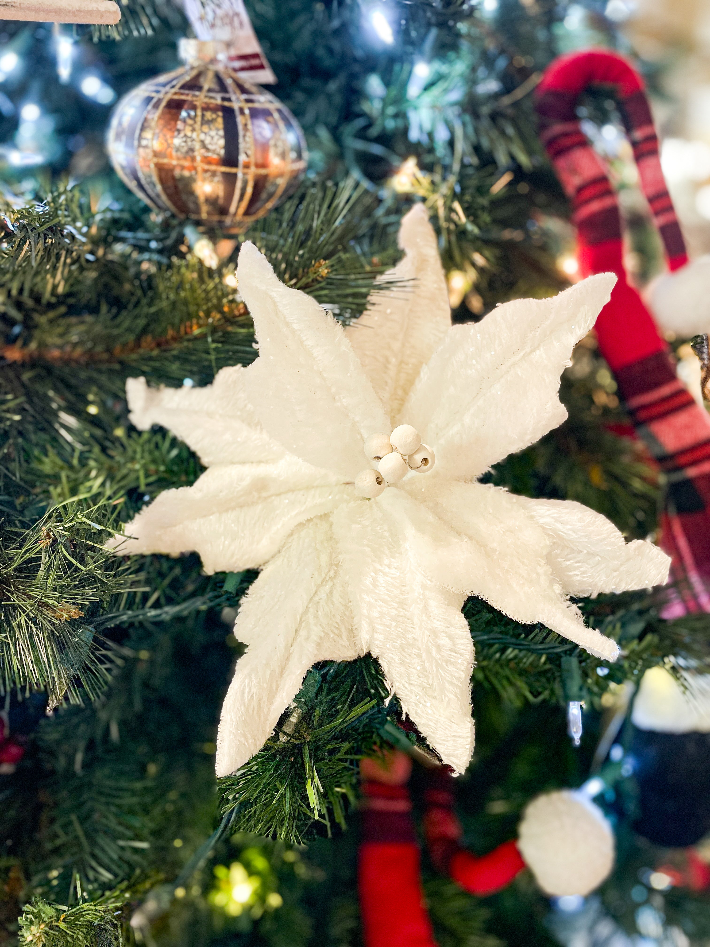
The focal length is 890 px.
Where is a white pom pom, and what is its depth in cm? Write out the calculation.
Location: (566, 843)
Edge pixels: (545, 793), (587, 893)
Span in the image = √((587 - 545)² + (893 - 793)²) = 108 px
Actual span ≈ 6.0 cm
Depth = focal length · actual span / span in the image = 890 · 6.0 / 108 = 49.4 cm
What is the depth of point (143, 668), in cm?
52.5
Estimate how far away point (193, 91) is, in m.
0.452
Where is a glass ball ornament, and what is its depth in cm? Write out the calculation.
Location: (207, 142)
Edge pixels: (116, 106), (300, 180)
Span in the image = √((300 - 116)² + (180 - 106)²) = 198 px
Actual span ≈ 10.2 cm
Depth = focal length · actual span / span in the image = 890 · 10.2 / 198 = 45.8 cm
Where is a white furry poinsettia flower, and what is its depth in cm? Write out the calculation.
Location: (408, 512)
Edge pixels: (228, 773), (427, 219)
Span in the image = √((427 - 228)² + (773 - 219)²) = 589 px
Actual span ≈ 23.8 cm
Depth = focal length · actual span / span in the image = 890 · 23.8 / 589 = 36.0 cm
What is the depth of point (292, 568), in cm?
36.7
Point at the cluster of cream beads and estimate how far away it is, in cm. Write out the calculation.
Location: (393, 459)
Edge pixels: (355, 488), (420, 437)
Span in the image = √((420 - 355)² + (488 - 437)²) = 83 px
Actual span ≈ 3.2 cm
Depth = focal length · actual span / span in the image = 890 · 3.2 / 83 = 34.3 cm
